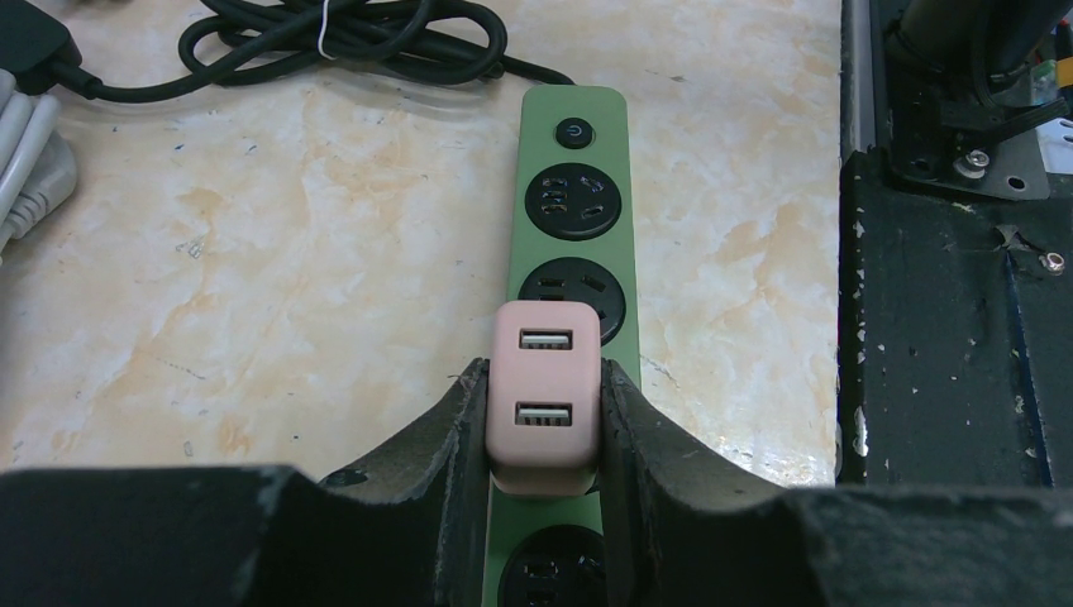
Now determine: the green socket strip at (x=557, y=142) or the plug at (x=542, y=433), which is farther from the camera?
green socket strip
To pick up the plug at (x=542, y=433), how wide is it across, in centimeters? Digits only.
2.4
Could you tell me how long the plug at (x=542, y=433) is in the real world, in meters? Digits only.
0.046
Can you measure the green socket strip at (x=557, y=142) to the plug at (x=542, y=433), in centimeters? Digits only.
14.2
